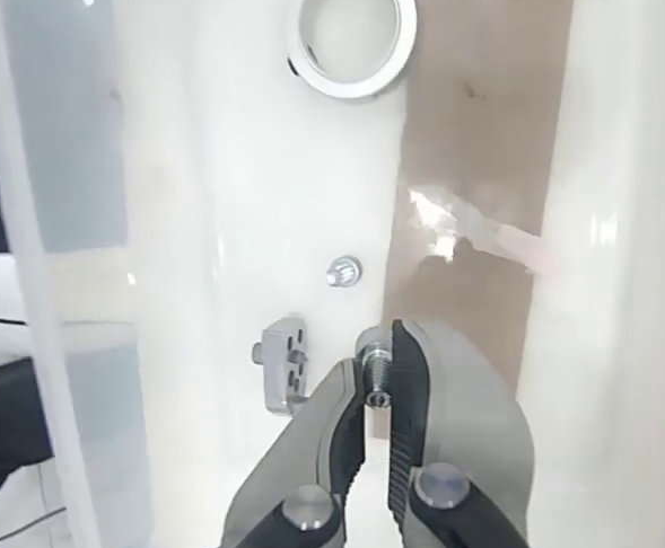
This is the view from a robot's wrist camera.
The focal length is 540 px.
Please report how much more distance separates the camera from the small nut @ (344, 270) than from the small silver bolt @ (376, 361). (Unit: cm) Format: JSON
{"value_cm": 10.2}
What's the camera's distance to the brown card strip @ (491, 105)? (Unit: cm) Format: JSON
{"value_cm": 20.8}
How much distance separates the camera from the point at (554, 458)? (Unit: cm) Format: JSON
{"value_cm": 22.1}
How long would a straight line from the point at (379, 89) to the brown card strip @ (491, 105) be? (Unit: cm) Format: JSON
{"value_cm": 4.2}
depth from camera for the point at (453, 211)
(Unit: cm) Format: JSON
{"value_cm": 21.7}
